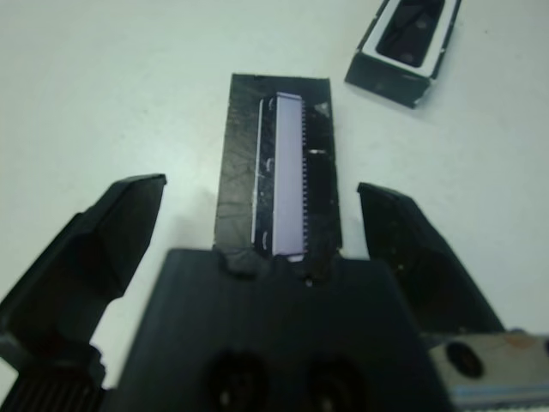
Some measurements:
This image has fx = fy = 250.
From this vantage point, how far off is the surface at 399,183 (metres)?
Maybe 0.145 metres.

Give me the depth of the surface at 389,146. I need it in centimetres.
It's 15.4 centimetres away.

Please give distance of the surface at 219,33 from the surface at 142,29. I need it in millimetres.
I get 57 millimetres.

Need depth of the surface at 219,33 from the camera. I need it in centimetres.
The depth is 18.7 centimetres.

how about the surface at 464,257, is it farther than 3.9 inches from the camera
Yes

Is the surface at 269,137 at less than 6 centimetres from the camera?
No

